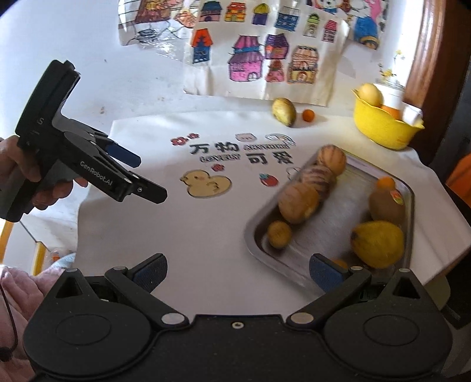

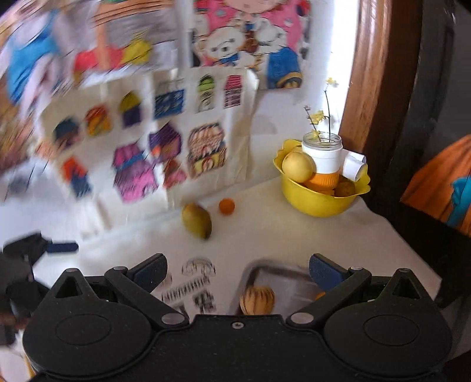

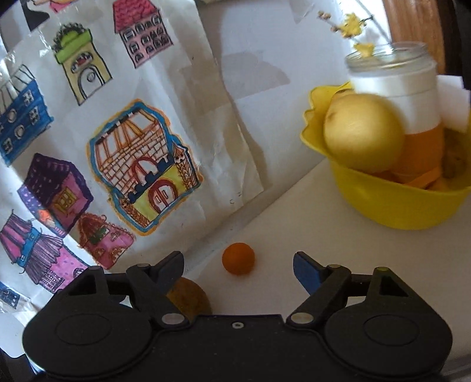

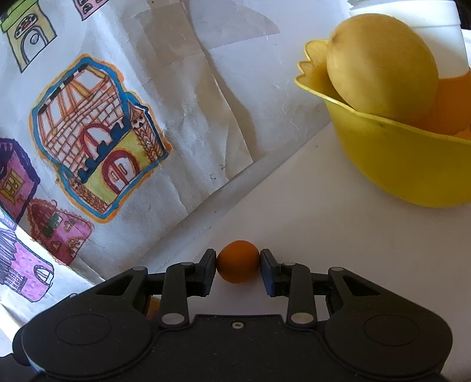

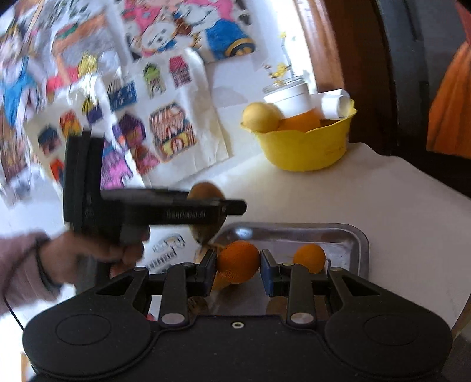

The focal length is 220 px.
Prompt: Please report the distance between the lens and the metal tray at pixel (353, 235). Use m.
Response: 0.222

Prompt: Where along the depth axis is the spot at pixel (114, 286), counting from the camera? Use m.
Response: 0.072

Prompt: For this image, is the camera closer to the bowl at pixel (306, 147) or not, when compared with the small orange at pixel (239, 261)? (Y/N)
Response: N

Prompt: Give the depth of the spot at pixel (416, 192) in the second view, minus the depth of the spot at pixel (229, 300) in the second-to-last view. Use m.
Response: 0.418

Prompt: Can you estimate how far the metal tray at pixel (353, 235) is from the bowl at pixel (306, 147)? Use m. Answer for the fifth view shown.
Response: 0.161

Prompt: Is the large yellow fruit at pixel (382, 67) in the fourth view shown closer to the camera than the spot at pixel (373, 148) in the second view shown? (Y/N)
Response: Y

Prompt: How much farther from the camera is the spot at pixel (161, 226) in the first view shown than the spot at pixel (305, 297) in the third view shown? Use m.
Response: 0.068

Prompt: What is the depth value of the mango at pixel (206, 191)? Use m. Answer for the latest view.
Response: 0.243

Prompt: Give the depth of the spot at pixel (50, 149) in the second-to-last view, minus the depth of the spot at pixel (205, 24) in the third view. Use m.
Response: -0.036

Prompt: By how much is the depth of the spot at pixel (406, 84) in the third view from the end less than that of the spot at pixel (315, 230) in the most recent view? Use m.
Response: 0.152

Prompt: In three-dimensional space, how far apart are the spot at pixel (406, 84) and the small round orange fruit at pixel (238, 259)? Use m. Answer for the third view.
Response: 0.210

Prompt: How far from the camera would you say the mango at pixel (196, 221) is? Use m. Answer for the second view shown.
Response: 0.395

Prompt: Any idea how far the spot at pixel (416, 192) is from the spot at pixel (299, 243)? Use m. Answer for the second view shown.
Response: 0.535

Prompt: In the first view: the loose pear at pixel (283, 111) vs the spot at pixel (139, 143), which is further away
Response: loose pear at pixel (283, 111)

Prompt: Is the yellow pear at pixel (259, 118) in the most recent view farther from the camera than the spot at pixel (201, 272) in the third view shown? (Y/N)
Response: Y

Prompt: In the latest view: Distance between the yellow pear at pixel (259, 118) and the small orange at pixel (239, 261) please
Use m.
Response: 0.260

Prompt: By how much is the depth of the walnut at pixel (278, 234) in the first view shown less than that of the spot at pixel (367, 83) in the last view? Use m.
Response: 0.153

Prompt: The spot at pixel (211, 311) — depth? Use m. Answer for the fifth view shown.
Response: 0.216

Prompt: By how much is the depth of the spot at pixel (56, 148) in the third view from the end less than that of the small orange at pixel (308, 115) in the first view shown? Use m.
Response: 0.364

